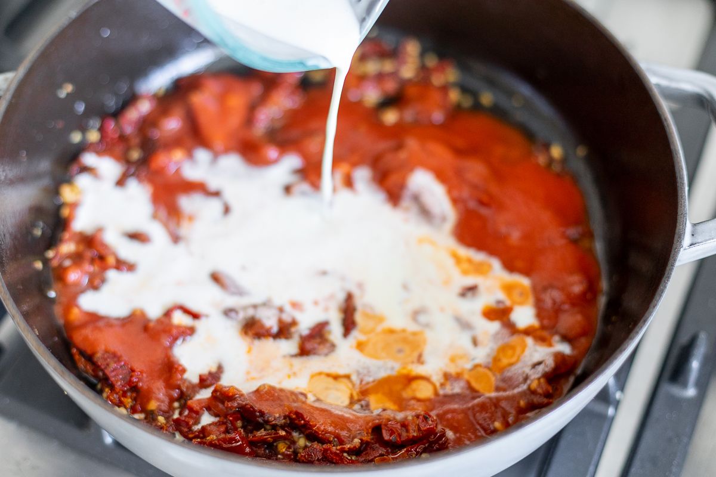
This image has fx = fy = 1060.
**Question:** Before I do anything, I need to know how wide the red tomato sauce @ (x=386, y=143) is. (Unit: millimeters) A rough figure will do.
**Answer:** roughly 237 millimeters

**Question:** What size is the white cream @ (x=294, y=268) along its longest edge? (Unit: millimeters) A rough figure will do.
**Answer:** roughly 217 millimeters

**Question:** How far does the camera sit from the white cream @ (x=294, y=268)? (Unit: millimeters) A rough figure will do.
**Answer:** roughly 450 millimeters

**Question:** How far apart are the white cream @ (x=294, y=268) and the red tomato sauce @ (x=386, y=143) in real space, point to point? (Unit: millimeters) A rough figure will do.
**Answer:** roughly 83 millimeters

